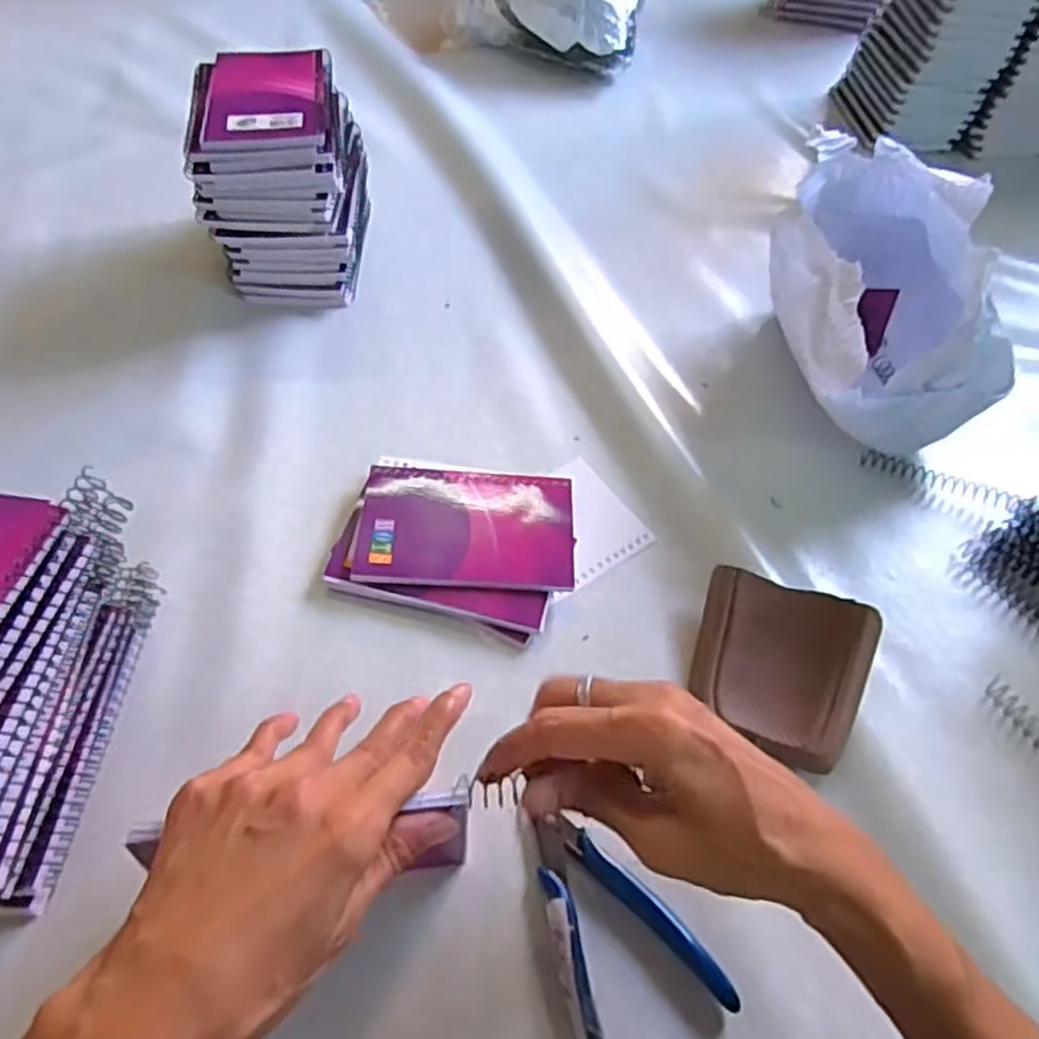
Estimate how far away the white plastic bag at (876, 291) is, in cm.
53.5
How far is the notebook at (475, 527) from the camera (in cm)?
46.8
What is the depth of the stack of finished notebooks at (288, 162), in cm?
59.5
